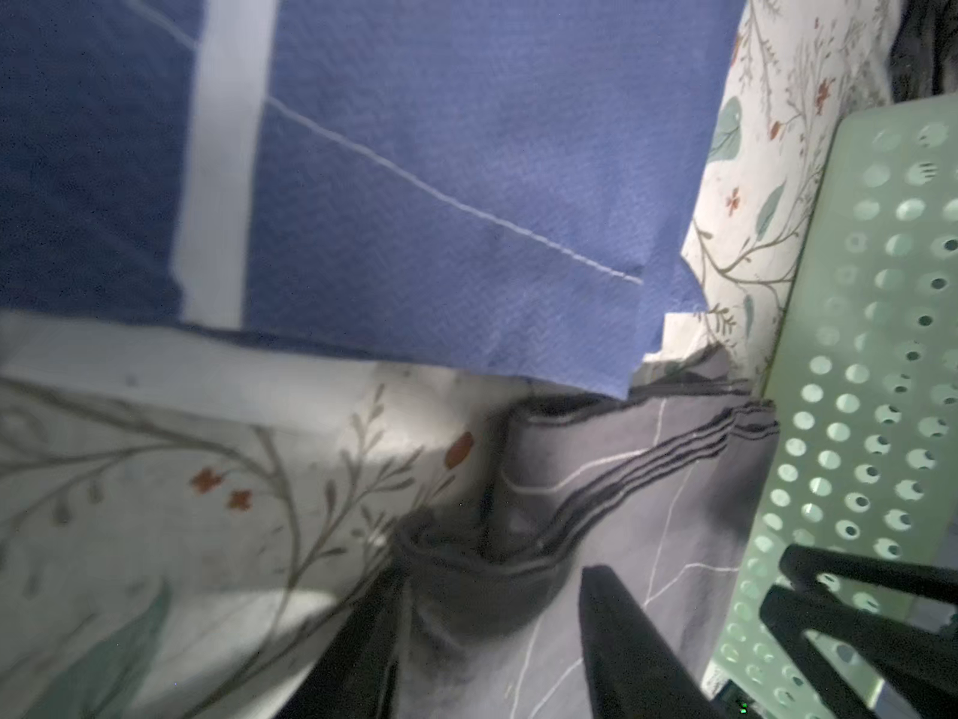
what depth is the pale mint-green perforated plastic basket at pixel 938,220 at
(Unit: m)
Estimated at 0.175 meters.
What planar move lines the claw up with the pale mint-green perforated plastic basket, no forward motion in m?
Shift 0.196 meters right and 0.059 meters up.
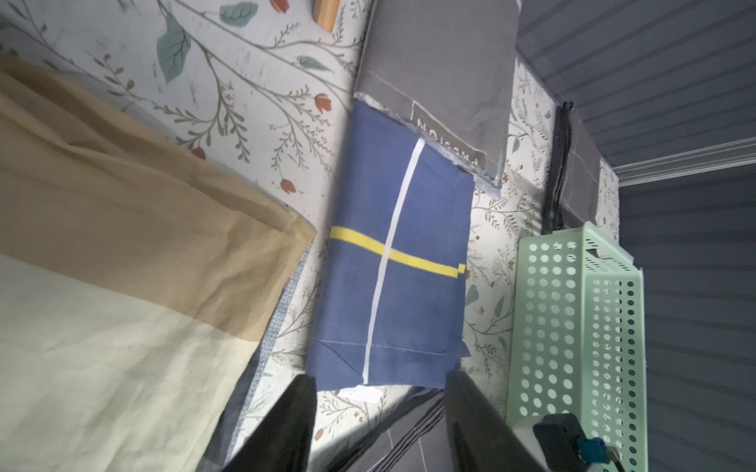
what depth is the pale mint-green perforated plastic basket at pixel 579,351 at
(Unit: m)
Estimated at 0.289 meters.
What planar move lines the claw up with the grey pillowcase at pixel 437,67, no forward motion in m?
Shift 0.061 meters right and 0.109 meters up.
